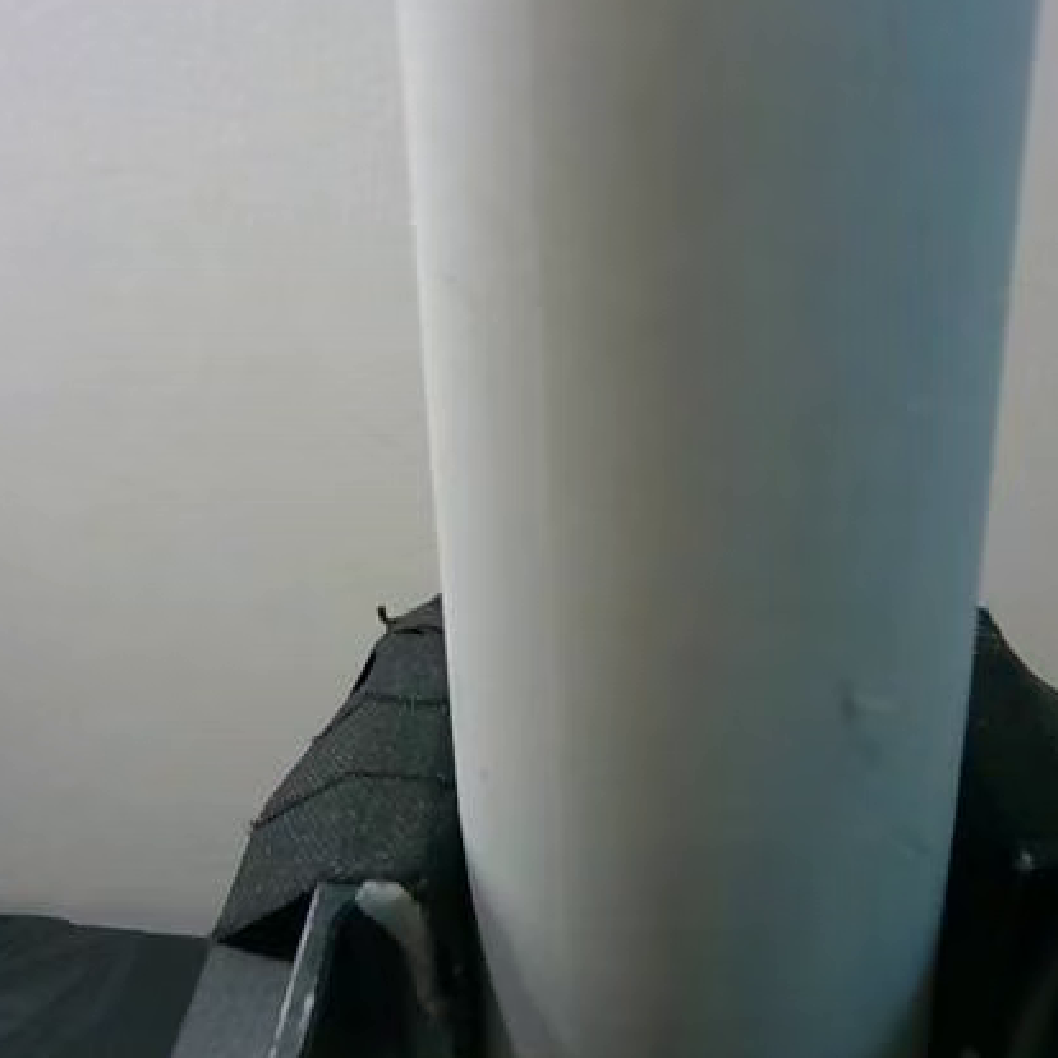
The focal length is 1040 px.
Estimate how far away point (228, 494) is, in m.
0.57
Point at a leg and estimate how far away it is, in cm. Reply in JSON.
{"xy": [711, 486], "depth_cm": 5.7}
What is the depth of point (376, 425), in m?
0.54
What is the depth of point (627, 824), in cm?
5.7
